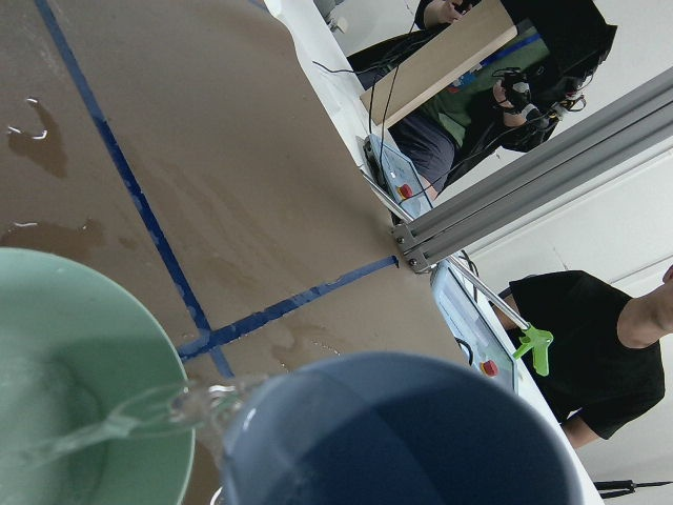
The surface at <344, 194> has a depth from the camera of 57 cm.
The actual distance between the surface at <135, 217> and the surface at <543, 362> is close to 108 cm.
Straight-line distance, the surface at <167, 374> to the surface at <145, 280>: 8 cm.
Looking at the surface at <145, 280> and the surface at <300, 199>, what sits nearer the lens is the surface at <145, 280>.
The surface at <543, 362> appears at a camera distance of 114 cm.
